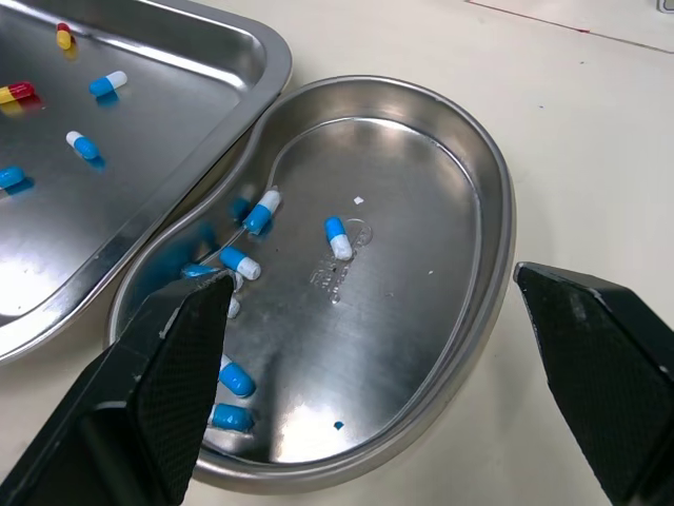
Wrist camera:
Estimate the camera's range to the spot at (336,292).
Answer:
Approx. 0.160 meters.
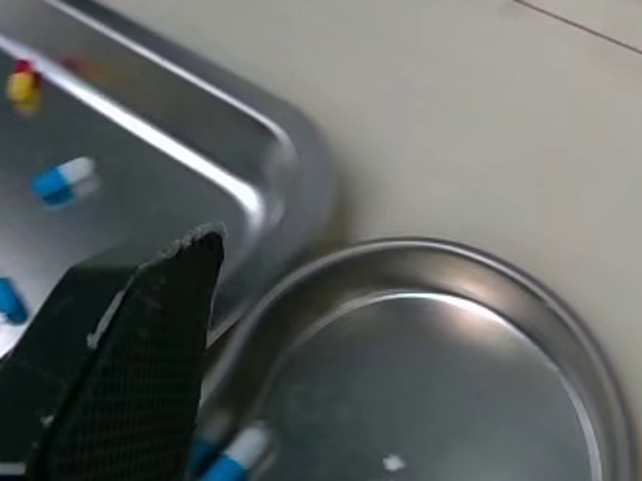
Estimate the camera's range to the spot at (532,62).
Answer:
Approx. 0.290 meters.
